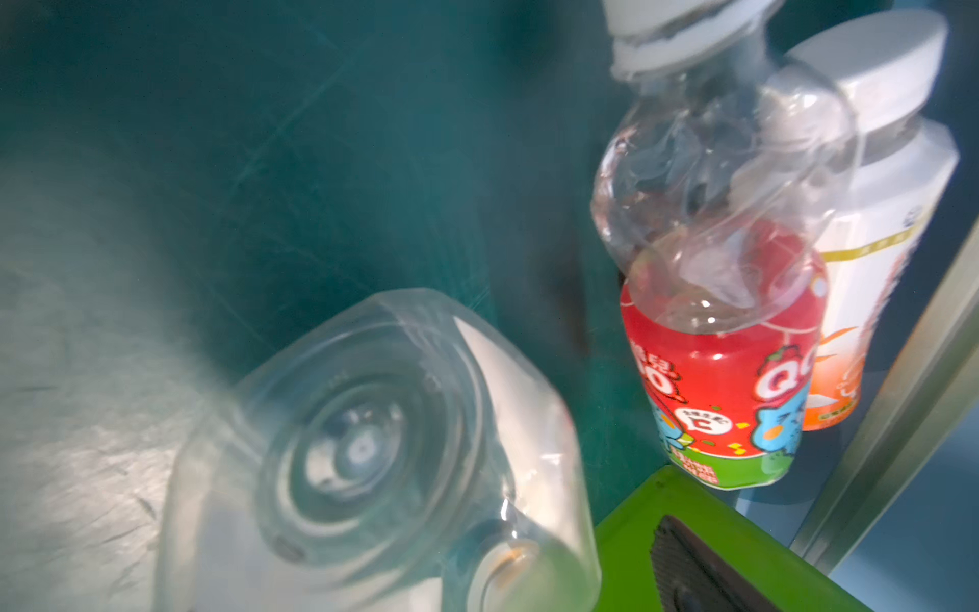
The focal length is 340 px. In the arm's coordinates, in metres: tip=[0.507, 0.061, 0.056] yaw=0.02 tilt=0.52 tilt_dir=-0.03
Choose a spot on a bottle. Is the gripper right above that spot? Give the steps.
Bottle: pixel (722, 179)
Where the gripper would land: (421, 431)
Offset right in the image: about 0.071 m
Offset up in the image: about 0.081 m
Image right, in the arm's axes = (cos(yaw), sin(yaw)) = (cos(0.02), sin(0.02)) = (1.000, 0.020)
Image up, in the arm's axes = (-sin(yaw), cos(yaw)) = (-0.020, 1.000)
Move = offset right * image right + offset up * image up = 0.071 * (1.000, 0.020) + 0.081 * (-0.020, 1.000) = (0.069, 0.082) m
Target = tip + move = (0.507, 0.061) + (0.069, 0.082) = (0.576, 0.143) m
Distance to move = sqrt(0.069^2 + 0.082^2) = 0.107 m
Lined up (within 0.02 m)? 0.107 >= 0.02, so no
